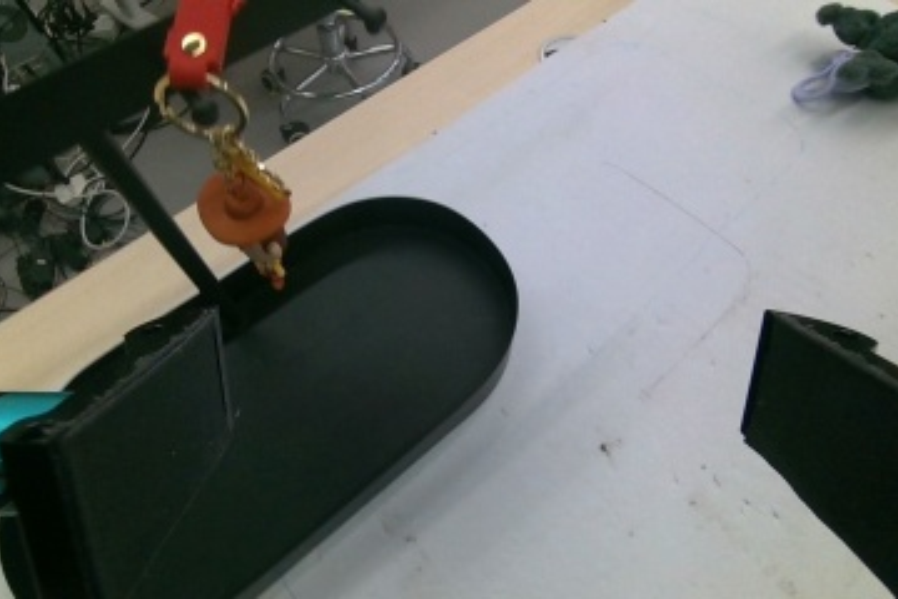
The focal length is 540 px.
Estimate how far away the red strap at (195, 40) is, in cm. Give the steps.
Physical size ≈ 1.7 cm
Edges: (171, 33), (223, 49)
Apparent size = sqrt((223 - 171)^2 + (49 - 33)^2) = 54 px
Depth = focal length * physical size / apparent size = 540 * 1.7 / 54 = 17.0 cm
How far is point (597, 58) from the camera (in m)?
0.45
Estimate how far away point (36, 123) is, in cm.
17.5
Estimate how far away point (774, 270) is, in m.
0.34
